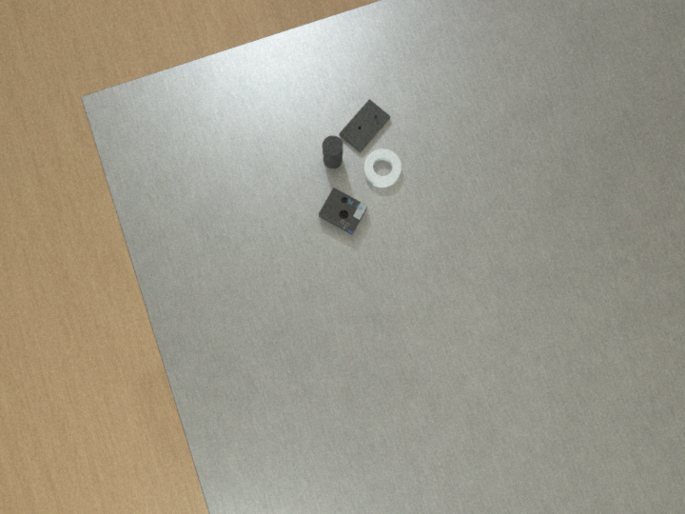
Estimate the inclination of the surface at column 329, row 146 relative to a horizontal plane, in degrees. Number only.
1
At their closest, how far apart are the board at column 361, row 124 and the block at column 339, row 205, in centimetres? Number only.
7.9
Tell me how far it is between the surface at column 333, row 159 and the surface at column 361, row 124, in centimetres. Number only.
9.7
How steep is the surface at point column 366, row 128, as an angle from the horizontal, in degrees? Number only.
1
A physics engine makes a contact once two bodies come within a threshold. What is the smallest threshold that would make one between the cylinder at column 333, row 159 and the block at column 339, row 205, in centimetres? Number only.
3.8
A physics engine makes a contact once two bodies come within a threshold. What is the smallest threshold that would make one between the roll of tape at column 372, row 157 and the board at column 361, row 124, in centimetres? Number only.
1.6
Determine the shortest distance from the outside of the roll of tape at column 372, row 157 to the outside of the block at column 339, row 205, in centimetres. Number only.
4.1
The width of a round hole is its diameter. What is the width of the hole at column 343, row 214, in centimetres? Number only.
1.5
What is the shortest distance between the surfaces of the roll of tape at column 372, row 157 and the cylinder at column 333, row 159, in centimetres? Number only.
3.7
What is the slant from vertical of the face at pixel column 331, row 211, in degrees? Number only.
90
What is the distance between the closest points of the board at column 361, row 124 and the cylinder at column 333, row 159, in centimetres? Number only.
2.2
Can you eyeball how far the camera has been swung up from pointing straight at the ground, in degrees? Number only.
8
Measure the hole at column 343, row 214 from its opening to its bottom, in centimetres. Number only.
2.1
